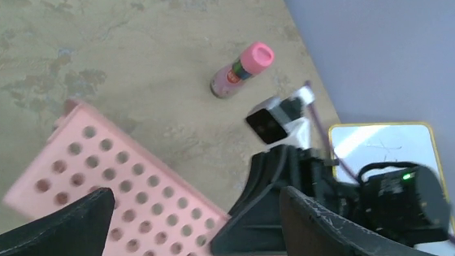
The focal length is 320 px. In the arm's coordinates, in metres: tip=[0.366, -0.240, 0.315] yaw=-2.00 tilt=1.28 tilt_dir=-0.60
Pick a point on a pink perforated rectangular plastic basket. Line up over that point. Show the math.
Pink perforated rectangular plastic basket: at (168, 227)
Spot straight below the gripper: (132, 221)
Gap right in the image ≈ 0.028 m
Gap up in the image ≈ -0.003 m
Image right, in the arm's axes = (cos(yaw), sin(yaw)) = (cos(-2.00), sin(-2.00)) = (-0.416, -0.909)
Image up, in the arm's axes = (-sin(yaw), cos(yaw)) = (0.909, -0.416)
Move = gap right × image right + gap up × image up = 0.028 × (-0.416, -0.909) + (-0.003) × (0.909, -0.416) = (-0.014, -0.024) m
Target = tip + move = (0.366, -0.240) + (-0.014, -0.024) = (0.352, -0.264) m
Distance to move = √((-0.014)² + (-0.024)²) = 0.028 m
Already lined up (within 0.02 m)? 0.028 ≥ 0.02, so no
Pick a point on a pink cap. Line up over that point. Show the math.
Pink cap: at (257, 57)
Spot straight below the gripper: (132, 221)
Gap right in the image ≈ 0.188 m
Gap up in the image ≈ 0.264 m
Image right, in the arm's axes = (cos(yaw), sin(yaw)) = (cos(-2.00), sin(-2.00)) = (-0.416, -0.909)
Image up, in the arm's axes = (-sin(yaw), cos(yaw)) = (0.909, -0.416)
Move = gap right × image right + gap up × image up = 0.188 × (-0.416, -0.909) + 0.264 × (0.909, -0.416) = (0.162, -0.281) m
Target = tip + move = (0.366, -0.240) + (0.162, -0.281) = (0.528, -0.521) m
Distance to move = √(0.162² + (-0.281)²) = 0.324 m
Already lined up (within 0.02 m)? 0.324 ≥ 0.02, so no
